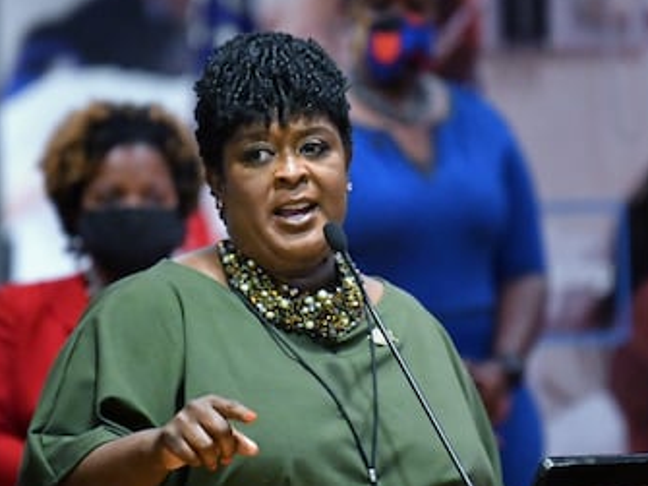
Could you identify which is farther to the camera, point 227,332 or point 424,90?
point 424,90

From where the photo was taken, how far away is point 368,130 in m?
8.03

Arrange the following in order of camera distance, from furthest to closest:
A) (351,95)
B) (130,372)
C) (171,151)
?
(351,95) > (171,151) > (130,372)

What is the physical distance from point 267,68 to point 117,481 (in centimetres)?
65

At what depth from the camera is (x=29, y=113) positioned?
30.9 ft

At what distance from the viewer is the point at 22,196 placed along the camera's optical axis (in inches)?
367

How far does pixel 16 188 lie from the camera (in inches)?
368

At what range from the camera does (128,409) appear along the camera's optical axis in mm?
4012

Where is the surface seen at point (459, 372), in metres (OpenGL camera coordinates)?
(0.17, -0.17, -4.64)

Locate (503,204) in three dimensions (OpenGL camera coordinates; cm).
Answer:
(40, 9, -811)

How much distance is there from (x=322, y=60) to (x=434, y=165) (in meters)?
3.63

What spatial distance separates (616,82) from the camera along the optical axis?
9.67 meters

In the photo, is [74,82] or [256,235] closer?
[256,235]

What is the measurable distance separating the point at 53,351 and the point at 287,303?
1.74 m

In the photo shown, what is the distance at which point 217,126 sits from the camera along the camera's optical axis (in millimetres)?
4265

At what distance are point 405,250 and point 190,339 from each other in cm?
357

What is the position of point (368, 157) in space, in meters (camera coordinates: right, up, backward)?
(0.10, 0.18, -7.90)

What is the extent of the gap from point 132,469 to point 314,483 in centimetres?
36

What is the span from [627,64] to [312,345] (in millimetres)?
5481

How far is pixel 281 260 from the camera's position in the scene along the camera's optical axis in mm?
4255

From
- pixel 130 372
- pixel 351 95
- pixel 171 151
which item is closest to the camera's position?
pixel 130 372

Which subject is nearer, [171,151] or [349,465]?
[349,465]

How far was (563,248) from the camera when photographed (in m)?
9.55
